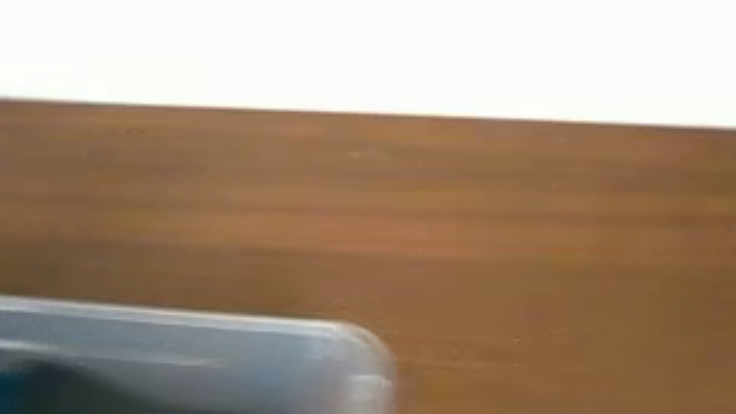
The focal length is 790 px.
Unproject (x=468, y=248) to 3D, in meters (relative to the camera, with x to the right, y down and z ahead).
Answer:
(0.078, 0.033, 0.608)

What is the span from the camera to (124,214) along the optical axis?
636 millimetres

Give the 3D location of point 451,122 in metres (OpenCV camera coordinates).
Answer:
(0.073, -0.072, 0.686)

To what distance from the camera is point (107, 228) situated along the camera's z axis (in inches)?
24.75

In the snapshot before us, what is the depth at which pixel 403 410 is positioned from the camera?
0.53 metres

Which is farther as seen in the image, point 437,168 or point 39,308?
point 437,168

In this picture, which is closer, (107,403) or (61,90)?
(107,403)

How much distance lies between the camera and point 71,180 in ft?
2.16

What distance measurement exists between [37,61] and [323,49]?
24.4 centimetres

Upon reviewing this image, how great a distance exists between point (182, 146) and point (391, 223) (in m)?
0.20

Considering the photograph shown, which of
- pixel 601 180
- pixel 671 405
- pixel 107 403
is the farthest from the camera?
pixel 601 180

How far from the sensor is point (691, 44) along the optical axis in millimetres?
605

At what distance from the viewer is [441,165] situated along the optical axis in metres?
0.66

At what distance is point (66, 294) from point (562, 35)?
425 mm

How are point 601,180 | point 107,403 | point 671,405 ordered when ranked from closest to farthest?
point 107,403 < point 671,405 < point 601,180

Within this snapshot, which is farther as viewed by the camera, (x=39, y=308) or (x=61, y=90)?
(x=61, y=90)

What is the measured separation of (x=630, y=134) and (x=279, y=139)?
30.0 centimetres

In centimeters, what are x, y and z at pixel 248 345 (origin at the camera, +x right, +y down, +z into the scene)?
(-7.0, 8.1, 45.9)

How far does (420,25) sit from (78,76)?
29.9cm

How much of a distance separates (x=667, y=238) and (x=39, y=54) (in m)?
0.53

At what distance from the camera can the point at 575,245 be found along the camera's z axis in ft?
1.99

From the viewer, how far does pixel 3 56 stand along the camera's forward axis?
2.224 feet

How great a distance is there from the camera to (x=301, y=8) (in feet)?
2.00
